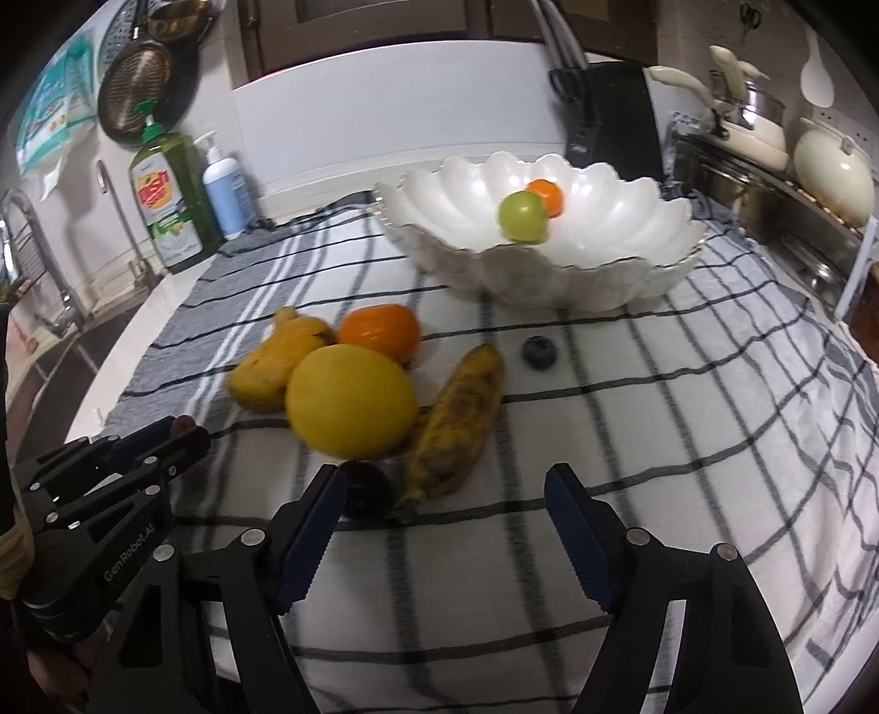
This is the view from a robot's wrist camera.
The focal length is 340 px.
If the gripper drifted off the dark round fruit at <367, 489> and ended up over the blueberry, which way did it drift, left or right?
Right

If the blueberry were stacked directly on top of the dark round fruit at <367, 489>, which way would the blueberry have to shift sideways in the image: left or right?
Left

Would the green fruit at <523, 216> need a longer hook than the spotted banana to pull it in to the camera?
Yes

